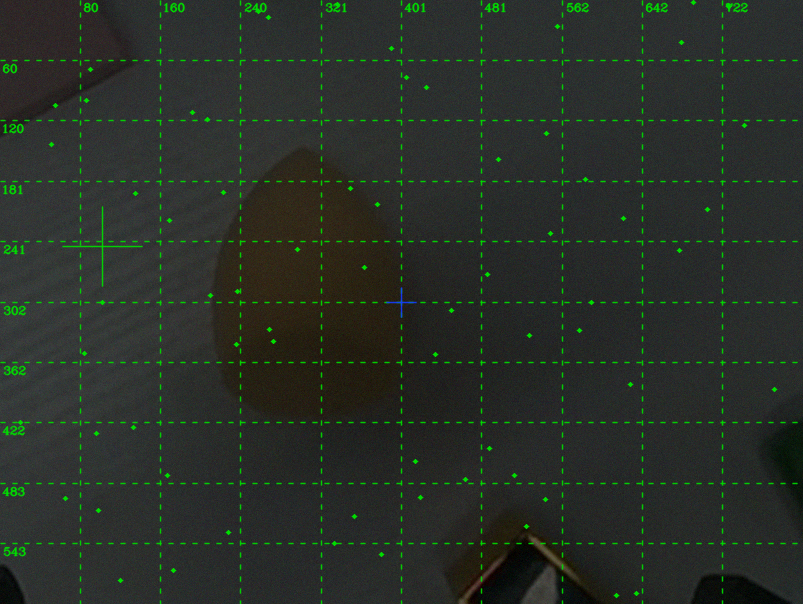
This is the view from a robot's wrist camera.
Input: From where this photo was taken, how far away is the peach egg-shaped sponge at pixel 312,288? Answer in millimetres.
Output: around 243 mm
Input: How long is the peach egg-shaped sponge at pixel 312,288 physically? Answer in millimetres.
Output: around 57 mm
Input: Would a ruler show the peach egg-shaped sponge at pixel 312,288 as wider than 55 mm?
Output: no
